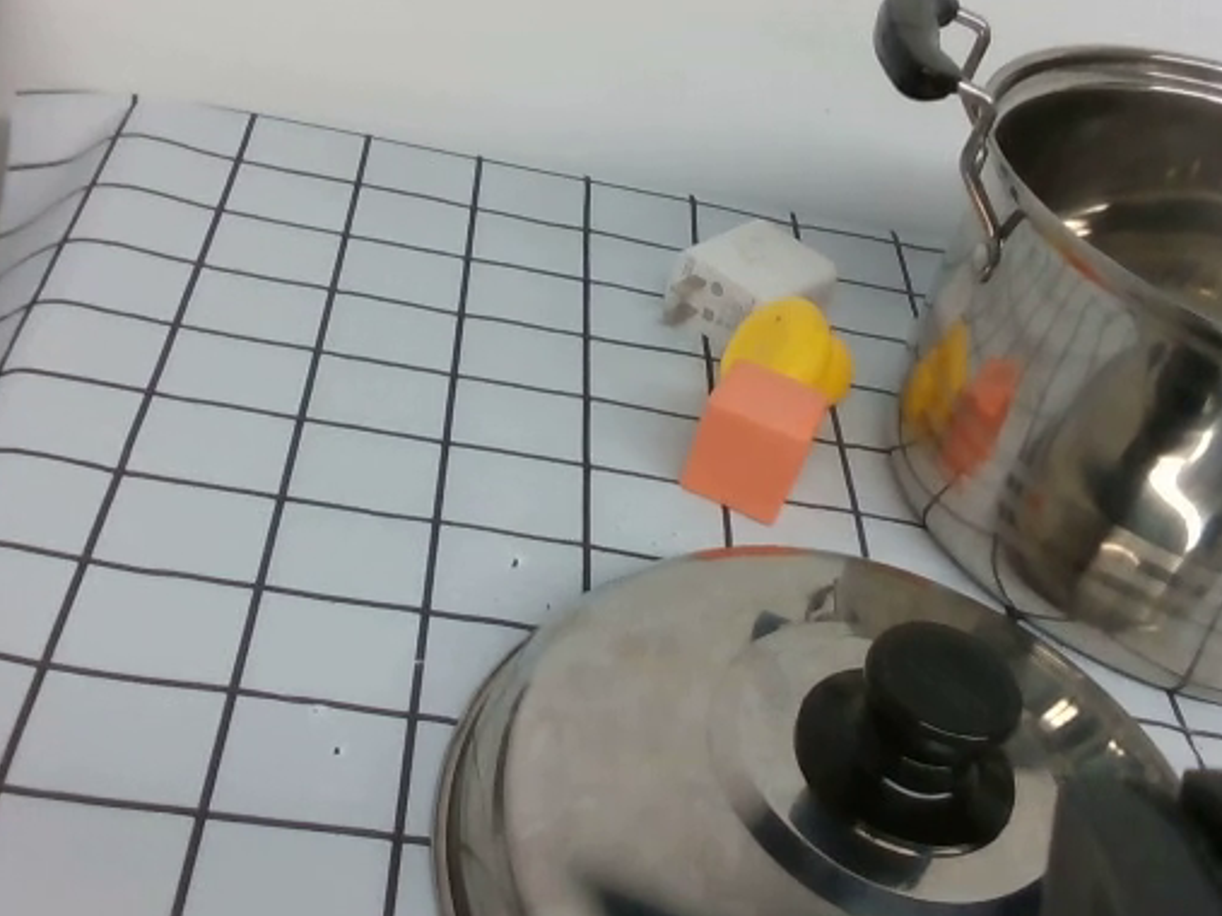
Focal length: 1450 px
Looking at the picture, what's the actual width of the black knob near [897, 736]? (in centimetres) No need to be exact. Leave out the unit. 5
camera to the lid near [745, 801] distance pls
(in centimetres) No need to be exact. Leave out the unit. 34
Please estimate how far the lid near [745, 801] lies from the black knob near [897, 736]. (in centimetres) No need to be exact. Leave out the unit. 4
